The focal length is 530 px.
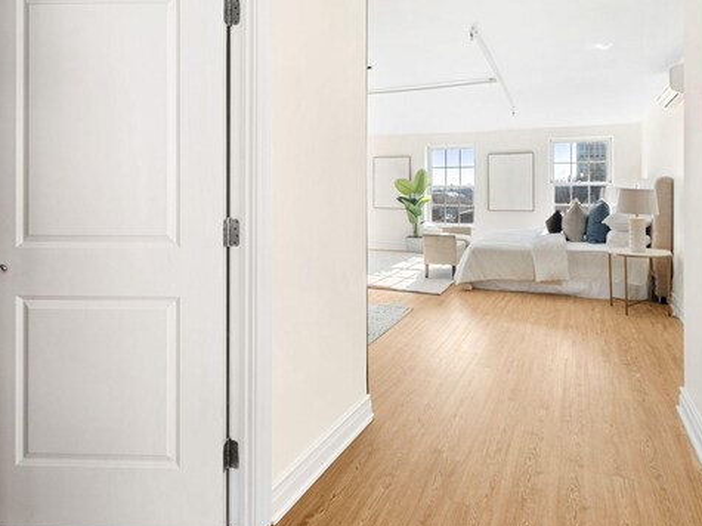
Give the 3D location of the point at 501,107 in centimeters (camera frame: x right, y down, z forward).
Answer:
(223, -232, 776)

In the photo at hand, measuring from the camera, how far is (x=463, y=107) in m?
7.82

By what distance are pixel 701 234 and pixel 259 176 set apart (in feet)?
6.45

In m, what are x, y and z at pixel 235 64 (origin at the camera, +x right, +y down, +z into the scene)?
(-0.37, -0.63, 1.64)

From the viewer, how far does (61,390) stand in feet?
5.53

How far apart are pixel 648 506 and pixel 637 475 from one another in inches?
8.9

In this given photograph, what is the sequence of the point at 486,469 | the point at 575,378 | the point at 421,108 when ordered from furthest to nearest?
the point at 421,108 → the point at 575,378 → the point at 486,469

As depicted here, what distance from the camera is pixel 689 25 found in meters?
2.54

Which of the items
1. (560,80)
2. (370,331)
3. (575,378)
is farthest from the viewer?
(560,80)

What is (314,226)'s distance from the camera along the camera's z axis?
209cm

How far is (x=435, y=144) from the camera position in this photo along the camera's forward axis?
34.2 ft

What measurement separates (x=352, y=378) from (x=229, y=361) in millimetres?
935

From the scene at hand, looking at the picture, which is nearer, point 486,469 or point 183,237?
point 183,237

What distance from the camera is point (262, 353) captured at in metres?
1.72

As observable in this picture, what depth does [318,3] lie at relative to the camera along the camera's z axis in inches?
81.1

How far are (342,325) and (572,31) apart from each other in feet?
11.6

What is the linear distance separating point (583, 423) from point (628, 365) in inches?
45.5

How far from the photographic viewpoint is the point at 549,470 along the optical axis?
2.18 m

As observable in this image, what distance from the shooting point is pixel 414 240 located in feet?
34.2

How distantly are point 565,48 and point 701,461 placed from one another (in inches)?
152

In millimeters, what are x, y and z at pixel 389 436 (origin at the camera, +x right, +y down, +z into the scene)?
(179, 816, 2514)

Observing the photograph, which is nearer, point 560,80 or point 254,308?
point 254,308

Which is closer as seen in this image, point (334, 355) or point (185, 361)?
point (185, 361)
